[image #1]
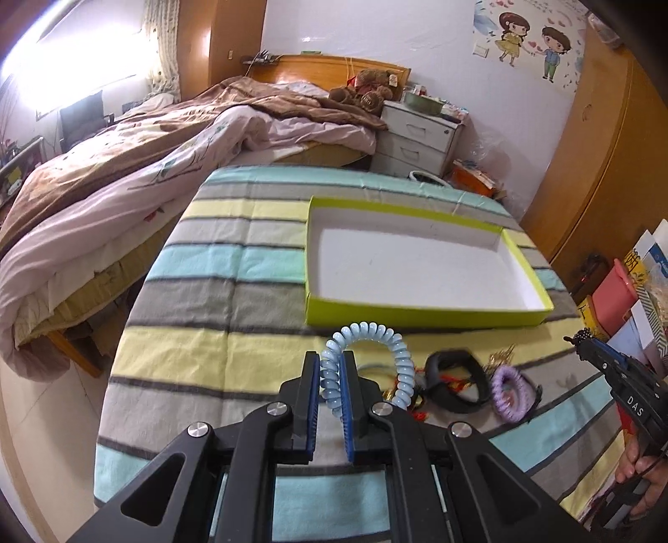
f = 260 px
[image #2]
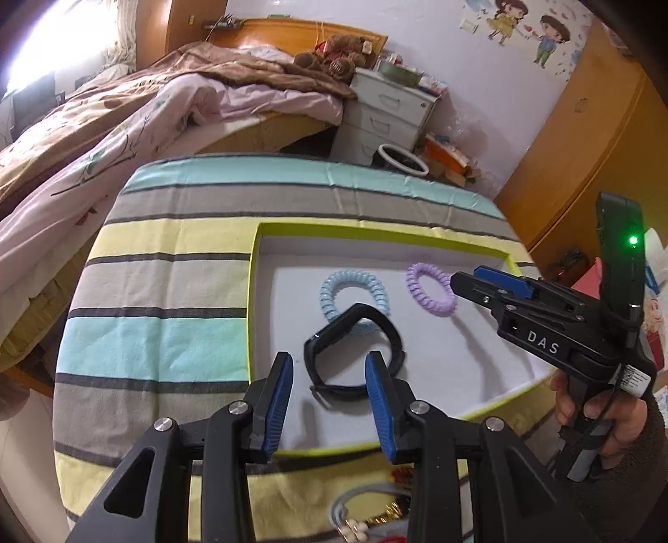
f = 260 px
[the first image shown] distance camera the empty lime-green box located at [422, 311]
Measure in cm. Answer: 19.3 cm
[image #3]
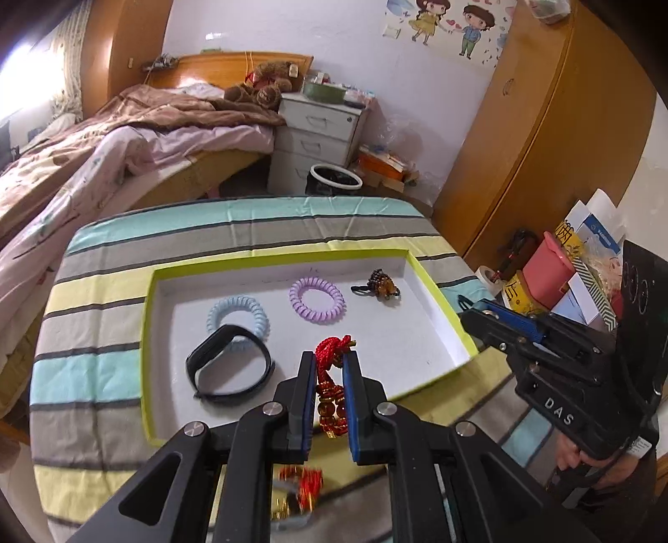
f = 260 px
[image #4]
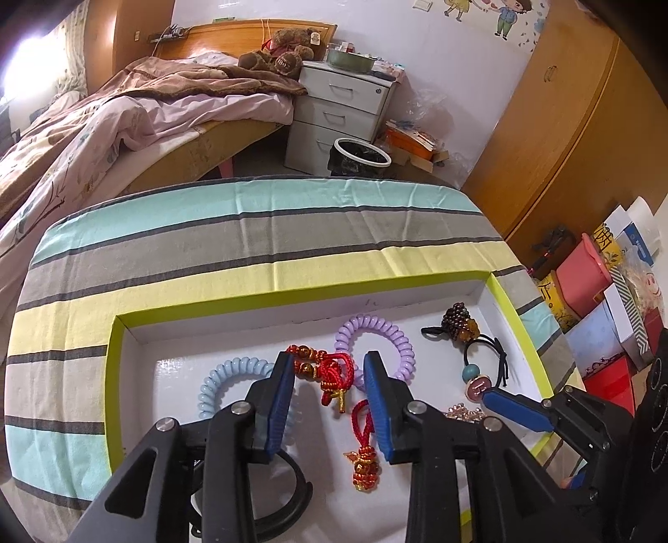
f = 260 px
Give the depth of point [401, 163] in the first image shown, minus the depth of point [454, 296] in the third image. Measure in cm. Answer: 90.4 cm
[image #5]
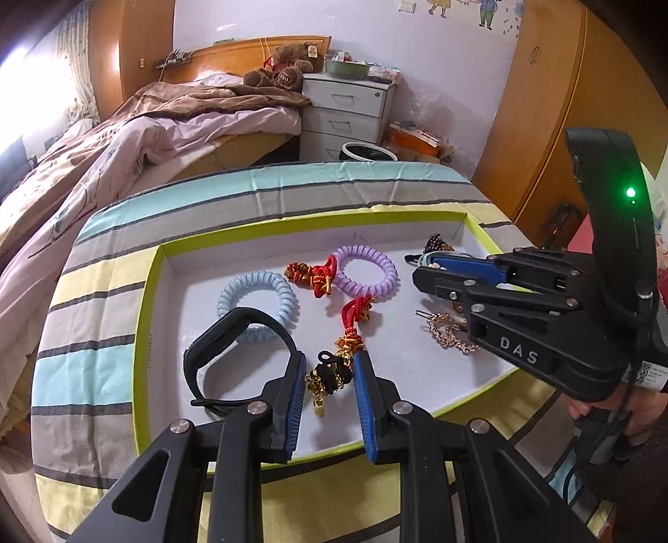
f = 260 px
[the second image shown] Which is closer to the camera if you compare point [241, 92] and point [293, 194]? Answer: point [293, 194]
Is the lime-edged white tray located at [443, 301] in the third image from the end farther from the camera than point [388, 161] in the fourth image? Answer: no
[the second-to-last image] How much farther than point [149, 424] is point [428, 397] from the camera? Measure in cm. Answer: 4.9 cm
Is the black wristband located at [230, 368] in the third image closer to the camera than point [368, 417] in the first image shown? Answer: no
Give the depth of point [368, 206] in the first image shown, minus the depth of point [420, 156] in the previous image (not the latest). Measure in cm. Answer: -88.0 cm
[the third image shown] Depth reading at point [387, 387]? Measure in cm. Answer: 20.8 cm
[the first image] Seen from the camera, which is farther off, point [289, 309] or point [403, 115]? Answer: point [403, 115]
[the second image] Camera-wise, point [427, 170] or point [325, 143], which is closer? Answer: point [427, 170]
